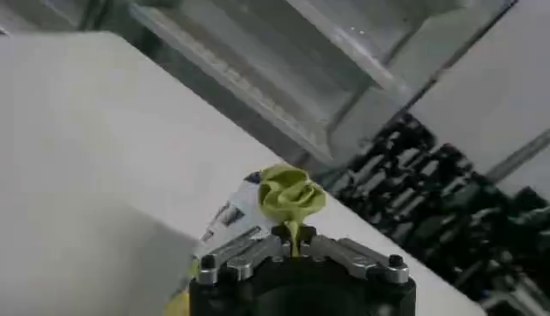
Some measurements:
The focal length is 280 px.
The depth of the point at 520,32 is 56 inches.
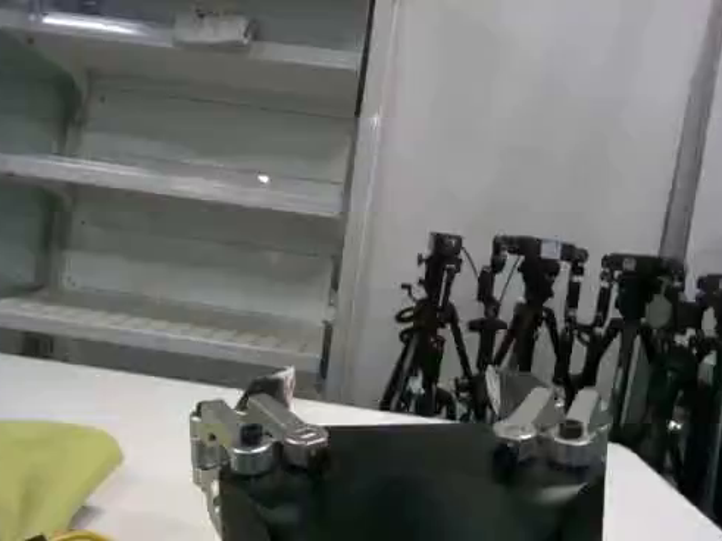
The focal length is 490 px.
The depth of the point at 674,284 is 44 inches.
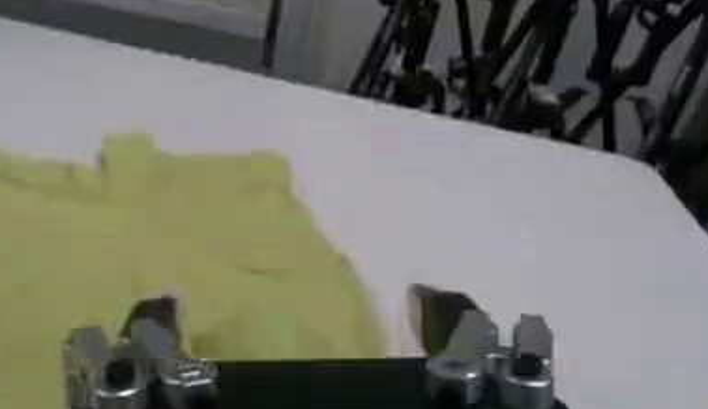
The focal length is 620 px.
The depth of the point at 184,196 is 16 inches.
